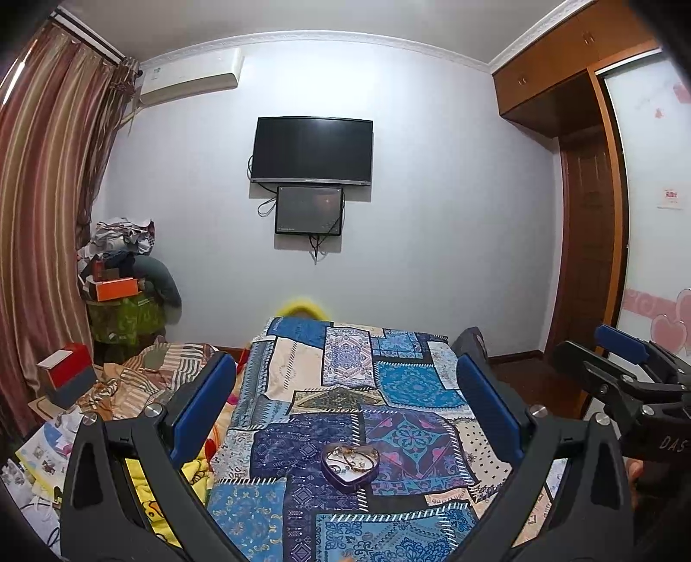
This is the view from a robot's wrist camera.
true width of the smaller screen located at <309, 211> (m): 0.400
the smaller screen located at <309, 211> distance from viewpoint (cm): 149.5
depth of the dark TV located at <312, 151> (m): 1.441
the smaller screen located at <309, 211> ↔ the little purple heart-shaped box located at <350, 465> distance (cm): 134.9
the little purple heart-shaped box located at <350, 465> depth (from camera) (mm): 361
